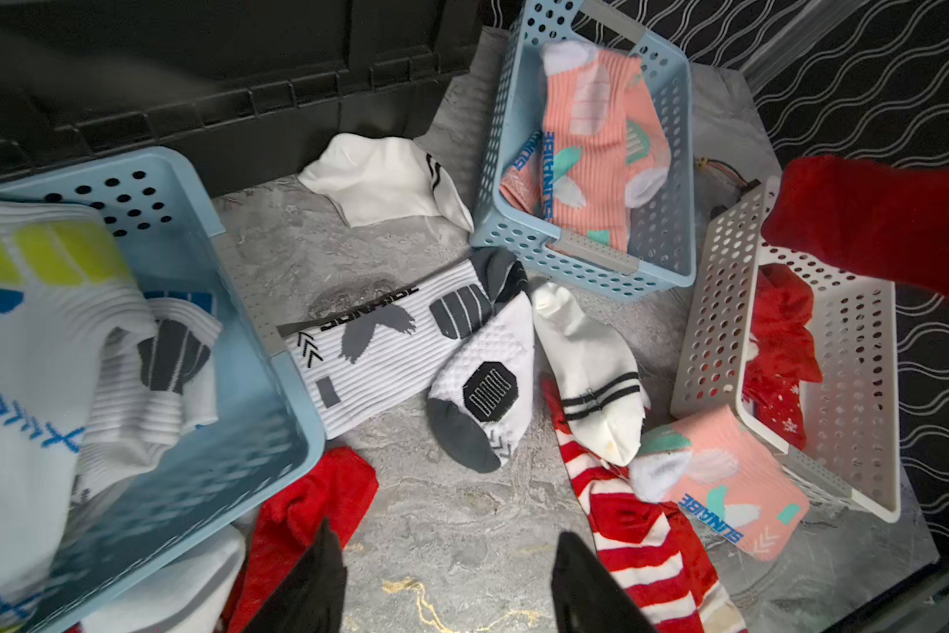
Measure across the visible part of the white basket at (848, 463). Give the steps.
Actual size ~ 22.5 cm
Edges: (688, 320), (896, 362)
Apparent size = sqrt((896 - 688)**2 + (362 - 320)**2) = 212 px
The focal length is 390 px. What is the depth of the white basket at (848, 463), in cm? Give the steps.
Distance = focal length * actual size / apparent size = 390 * 22.5 / 212 = 41.4 cm
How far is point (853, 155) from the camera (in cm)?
59.0
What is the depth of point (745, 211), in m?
0.460
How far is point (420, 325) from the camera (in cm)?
35.4
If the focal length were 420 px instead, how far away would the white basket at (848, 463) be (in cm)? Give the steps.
Distance = focal length * actual size / apparent size = 420 * 22.5 / 212 = 44.6 cm
